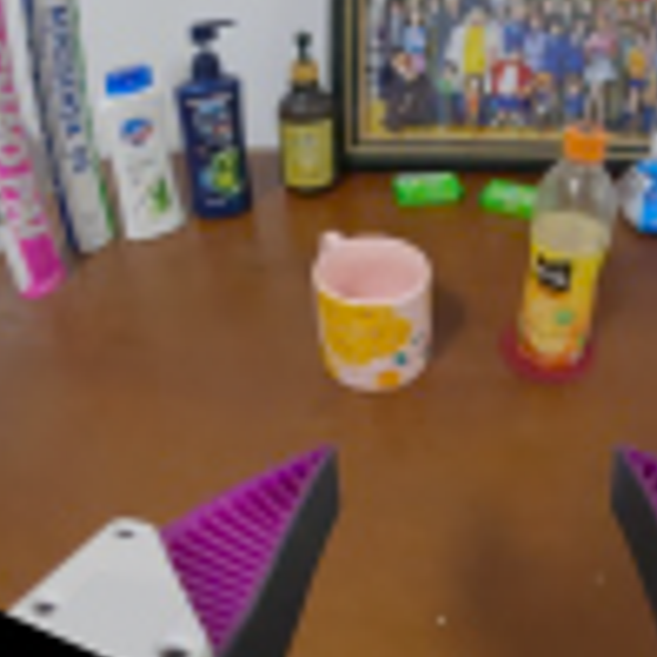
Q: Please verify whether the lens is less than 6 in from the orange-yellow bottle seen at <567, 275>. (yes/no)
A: No
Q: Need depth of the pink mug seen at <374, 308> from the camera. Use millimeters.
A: Approx. 428 mm
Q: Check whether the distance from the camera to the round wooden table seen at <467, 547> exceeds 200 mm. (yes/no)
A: Yes
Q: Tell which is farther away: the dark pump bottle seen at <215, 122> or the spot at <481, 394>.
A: The dark pump bottle seen at <215, 122>
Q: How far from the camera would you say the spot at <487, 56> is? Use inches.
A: Approx. 27.2 in
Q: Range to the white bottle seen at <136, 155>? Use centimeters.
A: Approx. 63.3 cm
